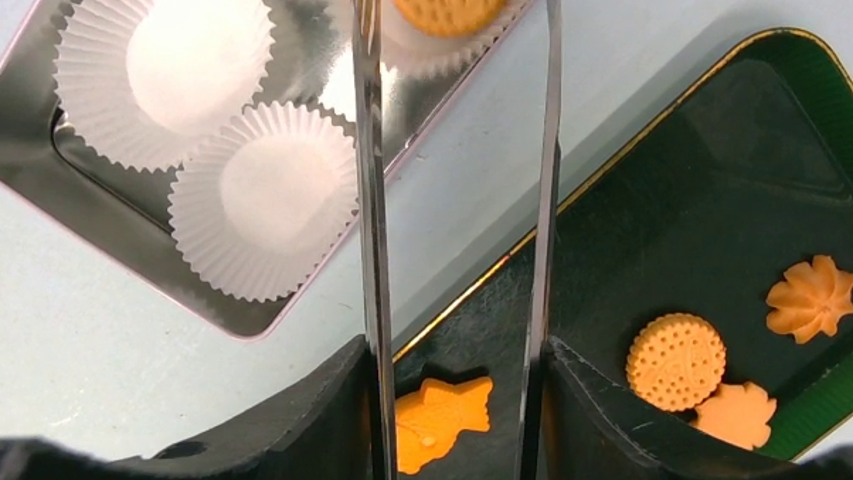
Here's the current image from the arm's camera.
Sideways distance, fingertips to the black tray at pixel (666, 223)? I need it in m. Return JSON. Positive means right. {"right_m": 0.095}
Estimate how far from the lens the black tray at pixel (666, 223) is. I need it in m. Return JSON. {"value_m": 0.251}
